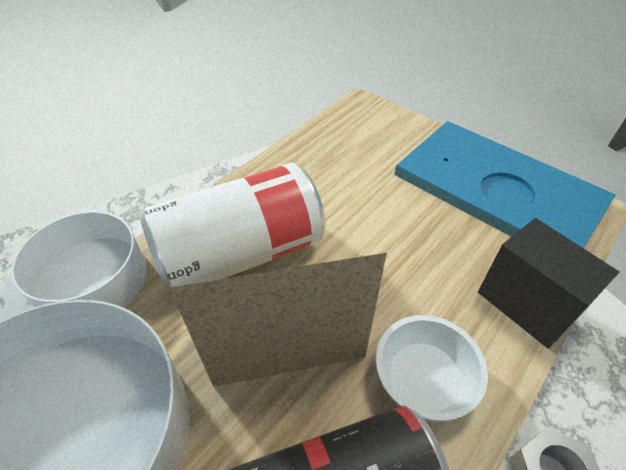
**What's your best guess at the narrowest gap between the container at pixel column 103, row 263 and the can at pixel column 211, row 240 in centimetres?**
1.0 cm.

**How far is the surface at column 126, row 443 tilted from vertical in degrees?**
90 degrees.

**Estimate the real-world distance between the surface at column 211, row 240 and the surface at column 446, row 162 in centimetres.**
23.7 cm.

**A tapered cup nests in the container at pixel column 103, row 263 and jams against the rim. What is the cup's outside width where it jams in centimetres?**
7.9 cm.

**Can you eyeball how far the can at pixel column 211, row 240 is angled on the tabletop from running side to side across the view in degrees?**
26 degrees.

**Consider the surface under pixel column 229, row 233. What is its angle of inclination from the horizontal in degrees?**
47 degrees.

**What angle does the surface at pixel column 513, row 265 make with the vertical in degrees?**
0 degrees.

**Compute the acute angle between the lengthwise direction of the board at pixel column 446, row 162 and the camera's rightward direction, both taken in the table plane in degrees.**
41 degrees.

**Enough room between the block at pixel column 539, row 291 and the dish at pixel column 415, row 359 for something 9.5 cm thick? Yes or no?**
No.

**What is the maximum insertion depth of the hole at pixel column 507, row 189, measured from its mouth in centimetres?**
0.5 cm.

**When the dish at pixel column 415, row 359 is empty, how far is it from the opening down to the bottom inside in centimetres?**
1.9 cm.

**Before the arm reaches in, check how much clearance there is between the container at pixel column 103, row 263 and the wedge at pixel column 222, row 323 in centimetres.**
6.0 cm.

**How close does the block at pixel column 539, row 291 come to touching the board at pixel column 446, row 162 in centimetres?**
3.1 cm.

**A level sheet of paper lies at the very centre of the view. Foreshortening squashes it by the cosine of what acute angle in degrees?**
41 degrees.

